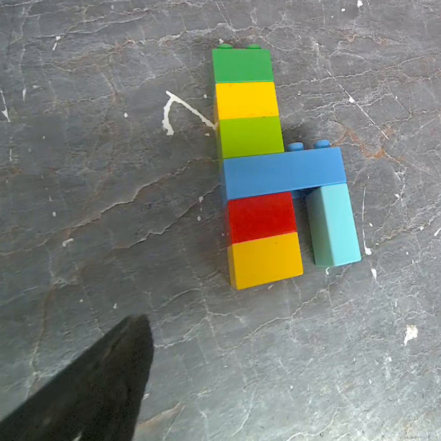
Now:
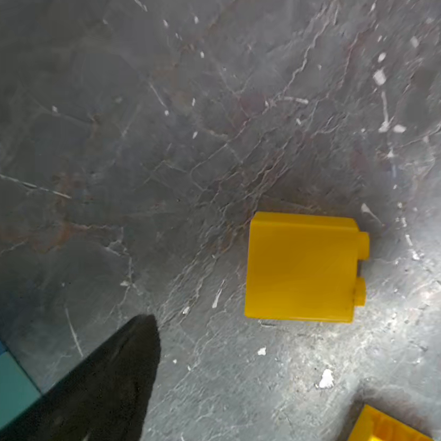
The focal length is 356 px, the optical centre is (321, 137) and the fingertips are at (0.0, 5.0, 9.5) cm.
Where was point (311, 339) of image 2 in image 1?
out of view
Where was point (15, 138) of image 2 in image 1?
[374, 98]
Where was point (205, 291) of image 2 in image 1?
[433, 224]
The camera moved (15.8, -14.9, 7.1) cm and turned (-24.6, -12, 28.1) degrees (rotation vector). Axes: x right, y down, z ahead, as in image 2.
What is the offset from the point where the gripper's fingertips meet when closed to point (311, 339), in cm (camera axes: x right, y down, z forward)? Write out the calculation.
Match in image 1: out of view, so can't triangulate
Depth by eye ≈ 13.9 cm
Right of the camera ≈ -0.4 cm
Down from the camera ≈ 7.4 cm
Offset = (right, down, depth) - fingertips = (-0.4, 7.4, 13.9) - (0.0, 5.0, 9.5) = (-0.4, 2.4, 4.4) cm
Between the fingers? no
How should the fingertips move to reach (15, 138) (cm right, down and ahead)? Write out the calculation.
Match in image 1: (374, 98)
Lens distortion: small
With the camera's turn undone = (374, 98) rotated by (24.6, 12, -28.1) degrees = (394, -125)
Parallax in x = 394 - 15 = 379 px
Pixels from centre = 394 - 321 = 73 px
Depth = (focal length · move right - pixels from centre · move ahead) / parallax = (356 · 15.8 - 73 · 7.1) / 379 = (5624.8 - 518.3) / 379 = 5106.5 / 379 = 13.5 cm
Right of the camera = (x - centre x) · depth / focal length = (15 - 321) · 13.5 / 356 = -11.6 cm
Down from the camera = (y - centre y) · depth / focal length = (138 - 137) · 13.5 / 356 = 0.0 cm
Offset = (right, down, depth) - fingertips = (-11.6, 0.0, 13.5) - (0.0, 5.0, 9.5) = (-11.6, -5.0, 4.0) cm
Between the fingers? no
